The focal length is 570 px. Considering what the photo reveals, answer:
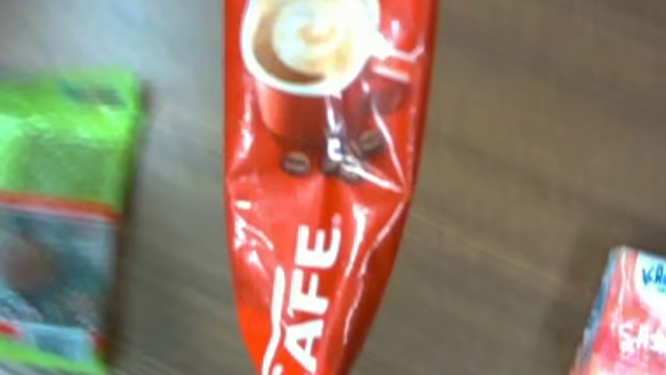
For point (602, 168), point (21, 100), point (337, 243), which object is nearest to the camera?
point (337, 243)

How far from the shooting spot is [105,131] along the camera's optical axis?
1.099 ft

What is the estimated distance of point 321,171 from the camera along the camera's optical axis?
0.265 feet

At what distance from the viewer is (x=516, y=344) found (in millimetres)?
304

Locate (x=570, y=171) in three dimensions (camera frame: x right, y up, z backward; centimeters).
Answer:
(12.6, 0.8, -31.0)

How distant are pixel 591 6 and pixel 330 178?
0.29 meters

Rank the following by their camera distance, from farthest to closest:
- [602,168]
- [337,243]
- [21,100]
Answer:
[21,100], [602,168], [337,243]

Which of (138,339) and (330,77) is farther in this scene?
(138,339)

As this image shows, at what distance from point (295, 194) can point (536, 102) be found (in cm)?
26.4

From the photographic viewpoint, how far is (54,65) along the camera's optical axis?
0.34 metres

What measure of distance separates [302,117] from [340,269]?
0.073 feet

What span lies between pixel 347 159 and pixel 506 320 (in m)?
0.26

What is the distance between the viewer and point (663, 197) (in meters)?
0.30

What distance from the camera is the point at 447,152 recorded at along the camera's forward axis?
31.7 cm

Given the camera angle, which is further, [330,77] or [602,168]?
[602,168]

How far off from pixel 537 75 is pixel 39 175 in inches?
11.67

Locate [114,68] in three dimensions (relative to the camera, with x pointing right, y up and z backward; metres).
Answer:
(-0.134, 0.072, -0.341)

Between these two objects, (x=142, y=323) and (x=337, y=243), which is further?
(x=142, y=323)

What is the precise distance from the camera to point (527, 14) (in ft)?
1.05

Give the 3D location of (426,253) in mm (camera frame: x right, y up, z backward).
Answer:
(51, -37, -313)

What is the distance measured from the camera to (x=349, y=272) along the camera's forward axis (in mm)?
80

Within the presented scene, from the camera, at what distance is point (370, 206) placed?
8.0 centimetres

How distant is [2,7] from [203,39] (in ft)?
0.45
